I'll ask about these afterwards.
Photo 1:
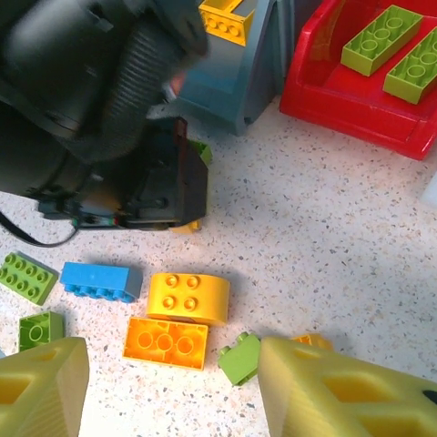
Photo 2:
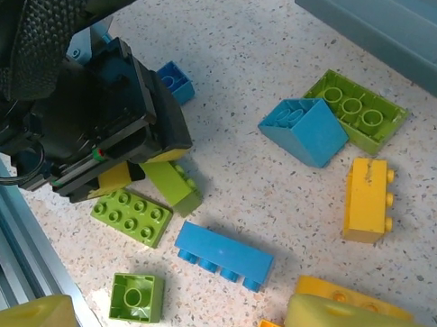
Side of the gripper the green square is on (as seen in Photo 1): left
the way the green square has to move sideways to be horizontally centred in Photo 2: right.
